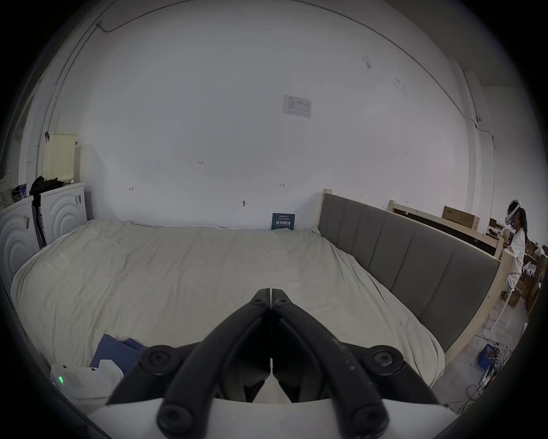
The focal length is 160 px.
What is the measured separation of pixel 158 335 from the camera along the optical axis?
276 mm

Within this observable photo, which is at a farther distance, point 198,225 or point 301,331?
point 198,225

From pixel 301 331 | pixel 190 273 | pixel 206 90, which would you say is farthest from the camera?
pixel 206 90

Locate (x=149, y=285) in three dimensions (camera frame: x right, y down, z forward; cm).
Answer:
(-44.4, 23.1, 43.3)

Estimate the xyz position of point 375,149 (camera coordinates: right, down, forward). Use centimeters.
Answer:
(94.3, -65.4, 123.8)

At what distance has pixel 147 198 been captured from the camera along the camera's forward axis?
1.039 metres

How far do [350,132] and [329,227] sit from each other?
0.858m

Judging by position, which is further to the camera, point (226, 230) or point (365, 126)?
point (365, 126)

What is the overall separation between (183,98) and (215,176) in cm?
70.7

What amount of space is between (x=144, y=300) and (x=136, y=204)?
1.066 metres

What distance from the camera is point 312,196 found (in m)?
1.262

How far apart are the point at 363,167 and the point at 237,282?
1.362m

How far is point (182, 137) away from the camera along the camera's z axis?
97.8 centimetres

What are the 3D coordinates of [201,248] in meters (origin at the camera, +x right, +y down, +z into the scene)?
(-0.376, 0.148, 0.775)

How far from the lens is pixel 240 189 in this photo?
115.9cm

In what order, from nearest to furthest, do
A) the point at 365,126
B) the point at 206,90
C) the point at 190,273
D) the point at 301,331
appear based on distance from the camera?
the point at 301,331
the point at 190,273
the point at 206,90
the point at 365,126

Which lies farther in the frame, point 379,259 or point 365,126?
point 365,126

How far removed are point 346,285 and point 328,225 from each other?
1.748 ft

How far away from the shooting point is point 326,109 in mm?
1085

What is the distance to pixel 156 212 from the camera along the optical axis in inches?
42.54

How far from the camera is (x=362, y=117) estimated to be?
1.140 meters

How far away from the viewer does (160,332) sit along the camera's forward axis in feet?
0.946

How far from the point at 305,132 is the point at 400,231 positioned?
98.6cm
